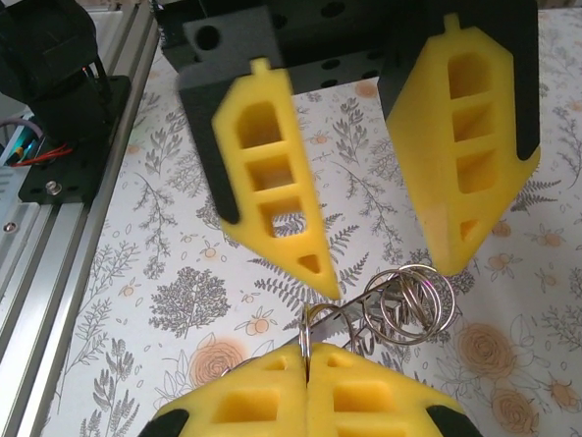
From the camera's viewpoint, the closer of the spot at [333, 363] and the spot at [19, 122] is the spot at [333, 363].
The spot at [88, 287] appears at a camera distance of 31.8 cm.
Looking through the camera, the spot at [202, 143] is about 9.5 cm away.
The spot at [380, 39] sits 12.6 cm from the camera.
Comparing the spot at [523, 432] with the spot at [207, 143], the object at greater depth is the spot at [523, 432].
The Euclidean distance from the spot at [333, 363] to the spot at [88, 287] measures 29.6 cm.
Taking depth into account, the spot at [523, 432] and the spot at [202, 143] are 27.7 cm apart.
